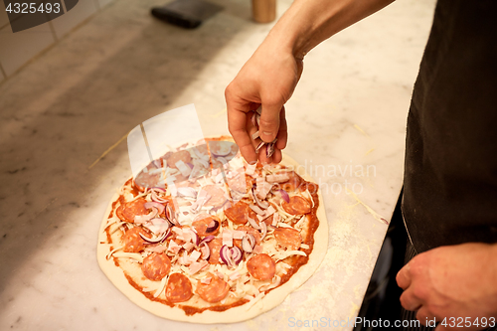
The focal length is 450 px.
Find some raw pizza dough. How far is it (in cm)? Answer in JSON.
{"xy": [211, 314], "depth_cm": 57.3}
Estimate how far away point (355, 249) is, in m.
0.642
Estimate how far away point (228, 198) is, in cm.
67.9
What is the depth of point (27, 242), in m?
0.659
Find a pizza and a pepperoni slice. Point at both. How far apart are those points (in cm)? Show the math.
Pizza: at (213, 235), depth ≈ 64.4 cm
Pepperoni slice: at (213, 289), depth ≈ 58.3 cm
Offset across the image ≈ 6.2 cm
Depth offset = 64.4 - 58.3 = 6.1 cm
Total distance = √(offset across the image² + depth offset²) = √(6.2² + 6.1²) = 8.7 cm
